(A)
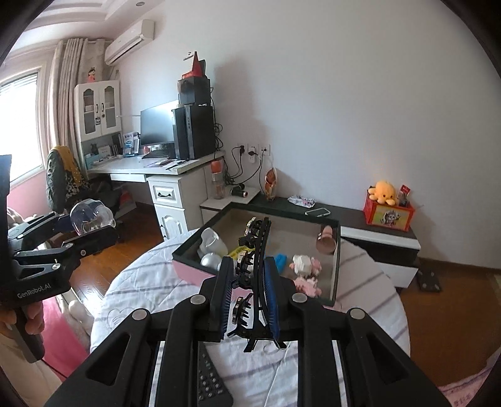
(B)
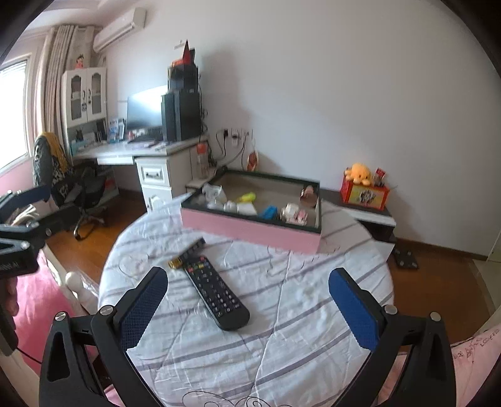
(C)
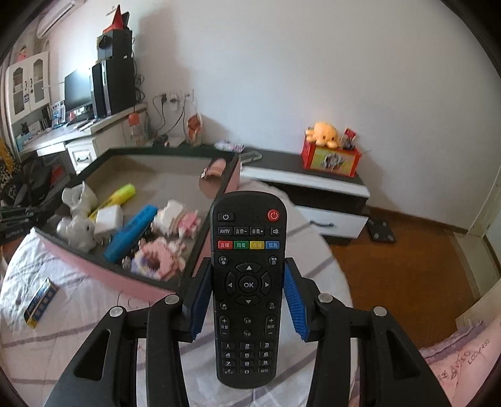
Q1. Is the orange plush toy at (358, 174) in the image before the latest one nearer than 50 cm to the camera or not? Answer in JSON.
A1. {"value": false}

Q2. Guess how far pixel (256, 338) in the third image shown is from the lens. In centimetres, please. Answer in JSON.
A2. {"value_cm": 9.9}

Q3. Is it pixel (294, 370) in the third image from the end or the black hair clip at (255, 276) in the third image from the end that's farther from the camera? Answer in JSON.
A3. {"value": "pixel (294, 370) in the third image from the end"}

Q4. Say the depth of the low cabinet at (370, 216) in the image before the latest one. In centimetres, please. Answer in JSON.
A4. {"value_cm": 105.9}

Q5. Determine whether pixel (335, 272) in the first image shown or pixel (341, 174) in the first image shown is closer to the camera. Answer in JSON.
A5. {"value": "pixel (335, 272) in the first image shown"}

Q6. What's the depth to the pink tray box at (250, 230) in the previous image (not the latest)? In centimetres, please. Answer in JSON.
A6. {"value_cm": 35.2}

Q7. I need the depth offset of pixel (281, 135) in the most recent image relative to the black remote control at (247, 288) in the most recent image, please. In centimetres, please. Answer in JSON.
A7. {"value_cm": 104.1}

